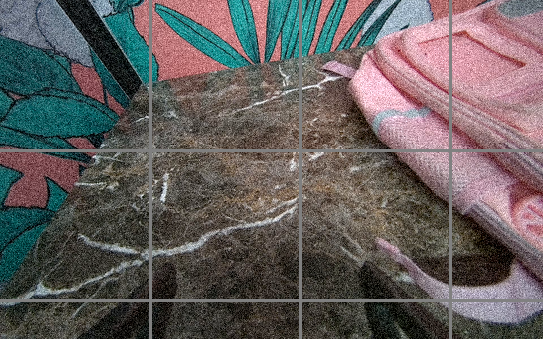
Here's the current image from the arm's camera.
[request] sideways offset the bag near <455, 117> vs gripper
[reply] Right: 16.6 cm
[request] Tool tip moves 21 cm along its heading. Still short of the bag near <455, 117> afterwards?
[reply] No
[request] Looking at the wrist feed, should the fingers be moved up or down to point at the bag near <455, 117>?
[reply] Up
